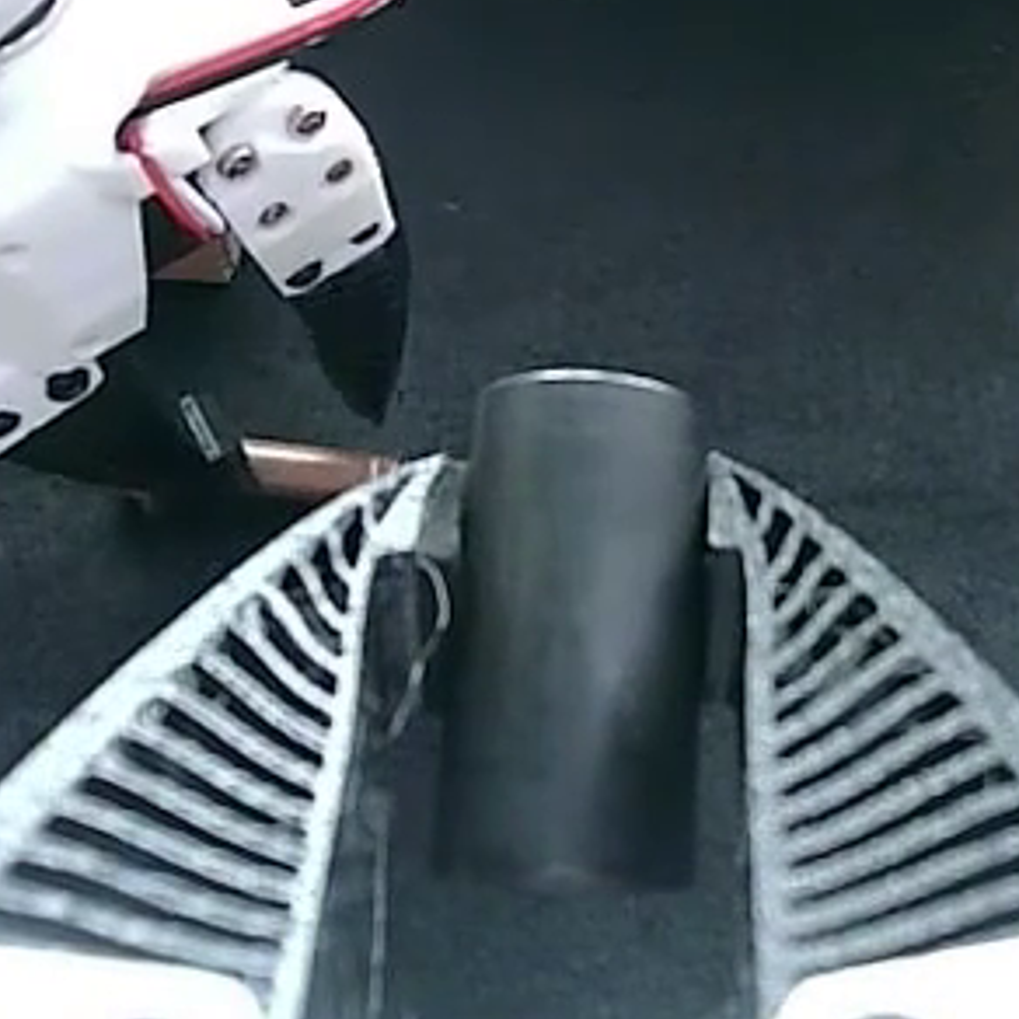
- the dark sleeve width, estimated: 0.020 meters
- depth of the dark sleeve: 0.121 meters
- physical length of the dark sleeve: 0.039 meters
